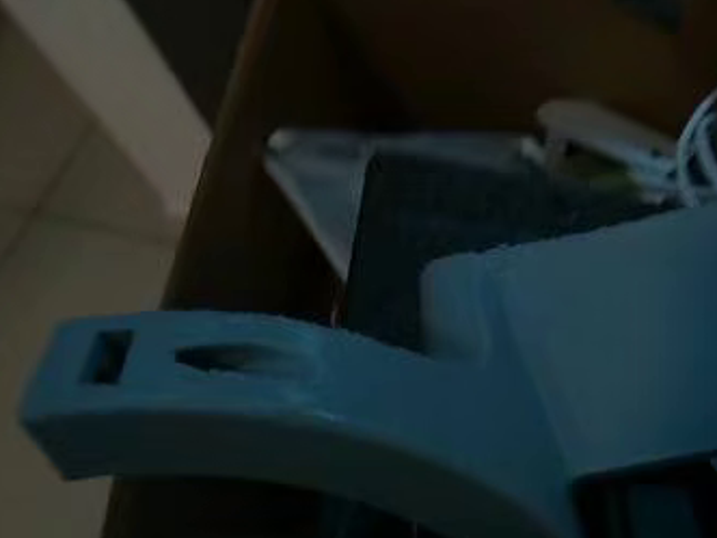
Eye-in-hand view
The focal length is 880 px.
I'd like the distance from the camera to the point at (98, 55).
~721 millimetres

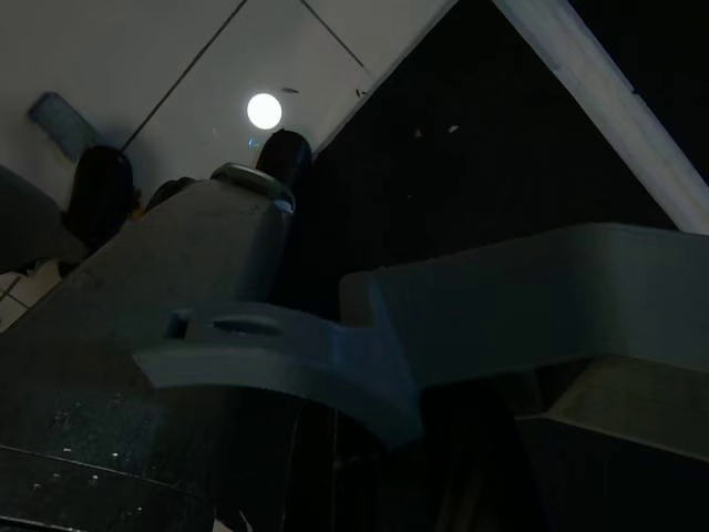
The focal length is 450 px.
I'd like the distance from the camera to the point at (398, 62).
~581 millimetres

